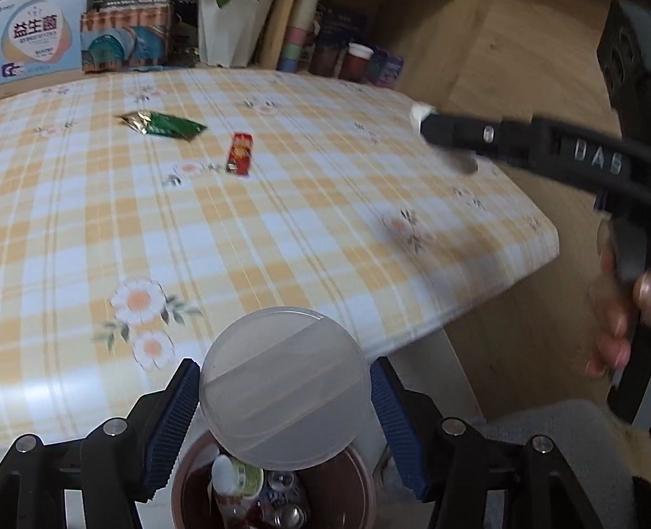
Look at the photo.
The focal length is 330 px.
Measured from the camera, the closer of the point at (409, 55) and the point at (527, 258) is the point at (527, 258).
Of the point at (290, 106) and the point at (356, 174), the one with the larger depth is the point at (290, 106).
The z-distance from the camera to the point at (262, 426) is 10.5 centimeters.
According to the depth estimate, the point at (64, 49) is 44.6 centimeters from the camera.
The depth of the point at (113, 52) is 47.6 centimeters.
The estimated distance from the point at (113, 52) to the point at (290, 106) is 42.6 centimeters.
